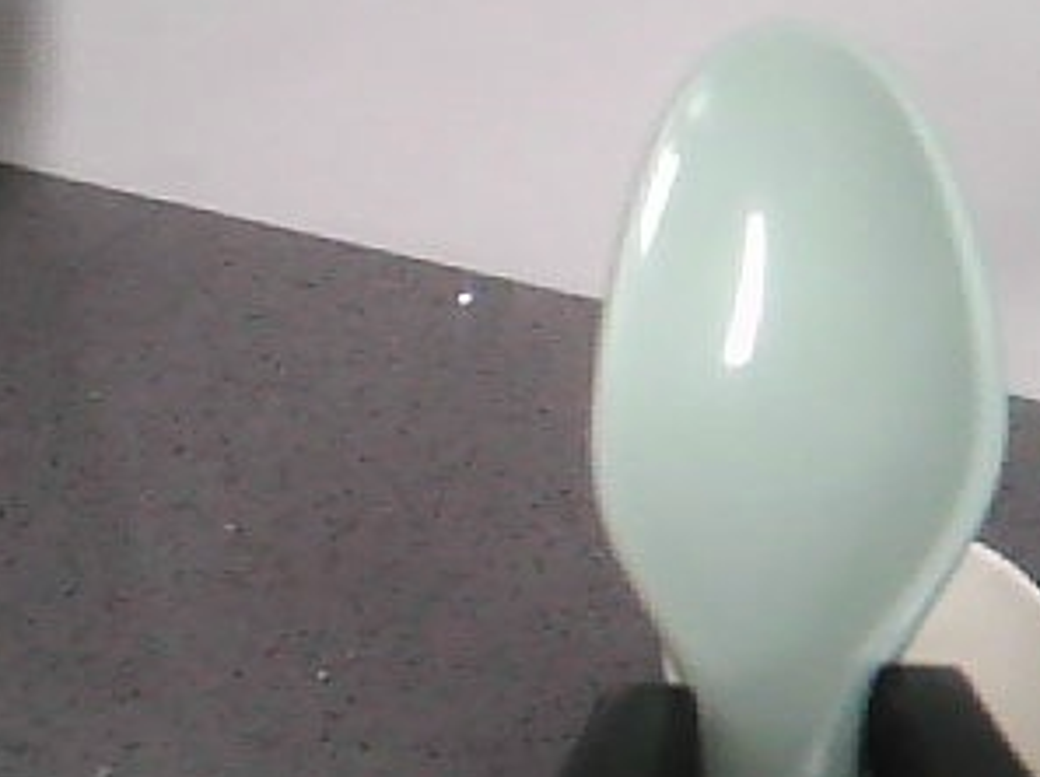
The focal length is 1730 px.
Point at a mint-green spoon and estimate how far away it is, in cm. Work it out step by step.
Location: (800, 390)
Edges: (621, 563), (954, 563)
Apparent size = 954 - 621 = 333 px
Physical size ≈ 2.3 cm
Distance = focal length × physical size / apparent size = 1730 × 2.3 / 333 = 11.9 cm
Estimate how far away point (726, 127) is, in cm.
12.8
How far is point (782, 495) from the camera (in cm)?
11.8
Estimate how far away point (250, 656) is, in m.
0.499
